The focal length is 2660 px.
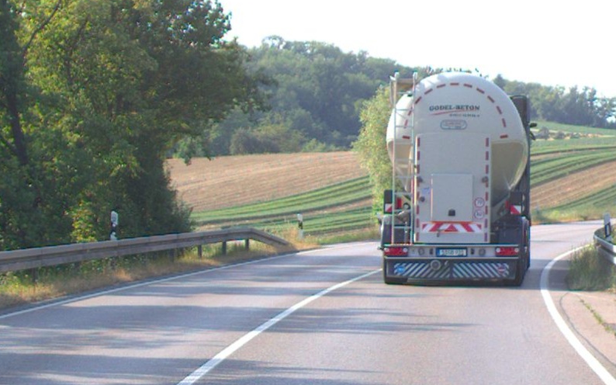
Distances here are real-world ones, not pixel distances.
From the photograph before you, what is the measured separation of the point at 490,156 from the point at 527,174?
1.11 meters

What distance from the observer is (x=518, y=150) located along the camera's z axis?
46467 mm

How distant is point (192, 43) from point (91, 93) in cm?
362

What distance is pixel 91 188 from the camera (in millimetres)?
60217

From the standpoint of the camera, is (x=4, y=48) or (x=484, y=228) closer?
(x=484, y=228)

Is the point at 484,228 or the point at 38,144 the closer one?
the point at 484,228

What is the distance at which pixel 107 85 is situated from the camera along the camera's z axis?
68307 mm

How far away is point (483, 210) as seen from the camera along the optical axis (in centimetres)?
4610

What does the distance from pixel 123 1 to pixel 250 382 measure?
4193cm

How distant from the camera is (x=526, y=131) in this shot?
46.3m

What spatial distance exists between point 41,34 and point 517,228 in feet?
47.7

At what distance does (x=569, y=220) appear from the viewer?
4626 centimetres

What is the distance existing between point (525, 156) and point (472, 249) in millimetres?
1991

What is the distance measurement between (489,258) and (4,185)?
1350 centimetres

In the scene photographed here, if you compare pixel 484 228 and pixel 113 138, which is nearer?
pixel 484 228

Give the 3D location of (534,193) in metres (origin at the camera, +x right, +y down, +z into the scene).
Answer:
(4.29, 0.03, 50.28)

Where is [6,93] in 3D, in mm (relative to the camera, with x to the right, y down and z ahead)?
(-6717, -2182, 59572)

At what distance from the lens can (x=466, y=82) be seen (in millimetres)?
46762

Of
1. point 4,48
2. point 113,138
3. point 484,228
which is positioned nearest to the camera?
point 484,228

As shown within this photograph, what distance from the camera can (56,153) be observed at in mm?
59219

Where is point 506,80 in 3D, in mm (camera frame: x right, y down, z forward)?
(3503, -1958, 46683)

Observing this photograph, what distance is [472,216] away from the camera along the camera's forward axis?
151 ft

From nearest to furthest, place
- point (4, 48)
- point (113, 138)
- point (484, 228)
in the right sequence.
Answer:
point (484, 228) < point (4, 48) < point (113, 138)
